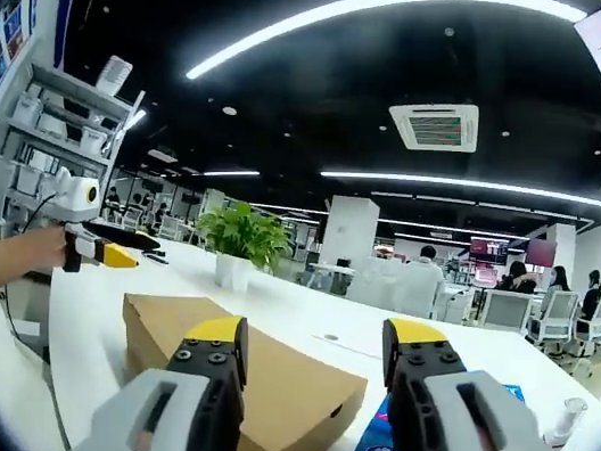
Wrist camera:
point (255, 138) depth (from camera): 3890 mm
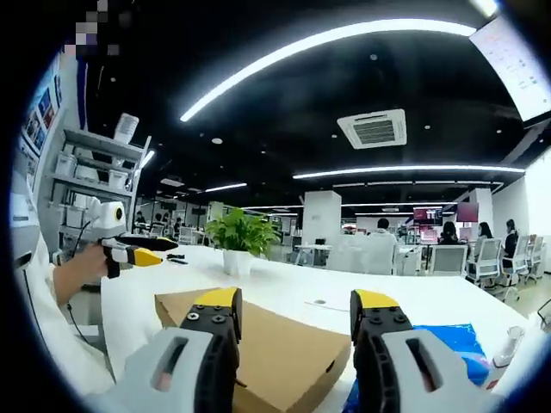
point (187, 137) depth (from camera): 3034 mm
